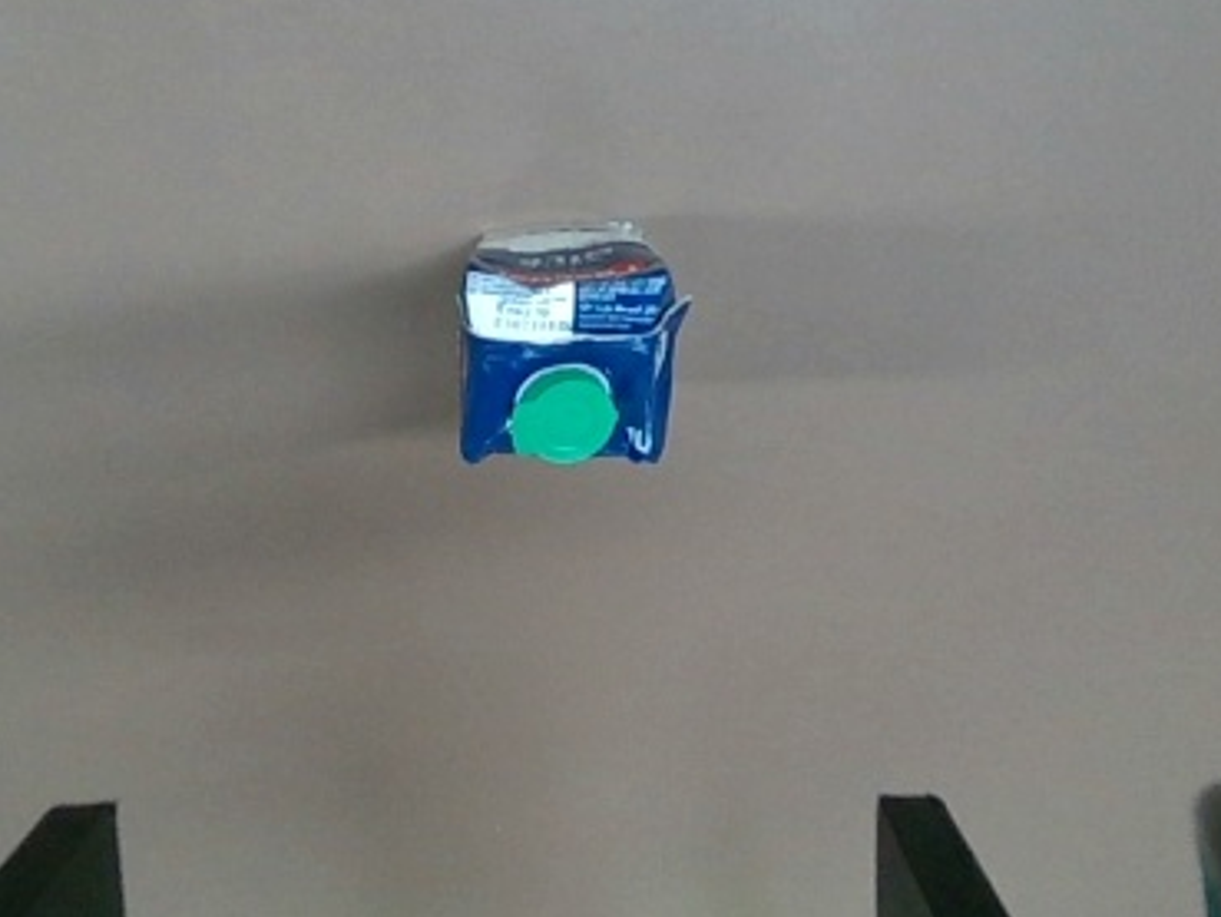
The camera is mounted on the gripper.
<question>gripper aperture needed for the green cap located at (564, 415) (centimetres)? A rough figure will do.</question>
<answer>3 centimetres</answer>
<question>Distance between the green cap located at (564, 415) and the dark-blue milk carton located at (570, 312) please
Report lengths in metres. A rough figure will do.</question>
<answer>0.03 metres</answer>
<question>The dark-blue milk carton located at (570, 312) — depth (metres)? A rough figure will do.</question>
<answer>0.41 metres</answer>
